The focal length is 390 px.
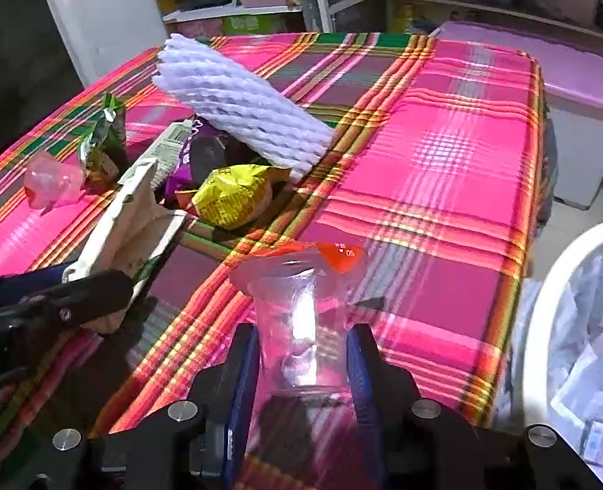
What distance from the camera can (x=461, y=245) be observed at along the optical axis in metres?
0.17

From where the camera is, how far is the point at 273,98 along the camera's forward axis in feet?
0.65

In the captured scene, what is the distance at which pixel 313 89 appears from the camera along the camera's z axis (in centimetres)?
31.4

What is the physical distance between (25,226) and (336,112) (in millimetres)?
271

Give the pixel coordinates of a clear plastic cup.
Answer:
(302, 315)

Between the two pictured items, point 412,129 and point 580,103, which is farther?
point 580,103

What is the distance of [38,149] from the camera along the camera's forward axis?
377 millimetres

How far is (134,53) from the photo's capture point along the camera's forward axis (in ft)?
4.12

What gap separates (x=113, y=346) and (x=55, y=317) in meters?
0.04

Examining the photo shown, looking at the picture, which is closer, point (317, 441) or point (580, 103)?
point (317, 441)

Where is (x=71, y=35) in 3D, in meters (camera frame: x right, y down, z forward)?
(-0.848, -0.769, 1.090)

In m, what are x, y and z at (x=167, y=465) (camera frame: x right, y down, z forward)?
(-0.025, 0.041, 0.061)

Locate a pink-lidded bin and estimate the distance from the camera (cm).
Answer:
(574, 107), 62.2 cm

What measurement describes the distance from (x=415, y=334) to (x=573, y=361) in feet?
0.74

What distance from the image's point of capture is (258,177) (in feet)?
0.60

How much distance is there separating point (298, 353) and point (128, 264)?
0.383 ft

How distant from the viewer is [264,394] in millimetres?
141

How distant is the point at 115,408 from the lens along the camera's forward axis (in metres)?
0.14
